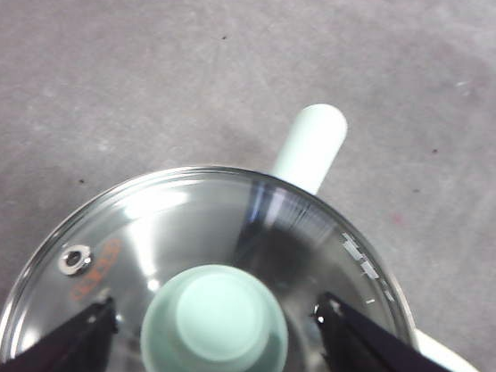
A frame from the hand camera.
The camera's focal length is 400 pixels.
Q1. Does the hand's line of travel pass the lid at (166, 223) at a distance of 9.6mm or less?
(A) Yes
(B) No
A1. B

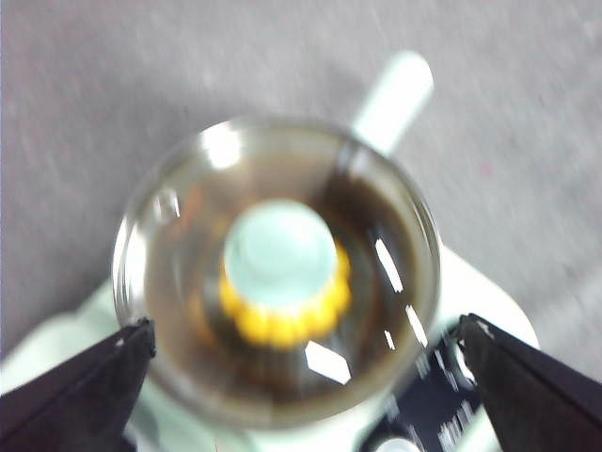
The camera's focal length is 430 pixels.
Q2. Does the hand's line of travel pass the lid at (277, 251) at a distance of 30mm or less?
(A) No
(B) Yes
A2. B

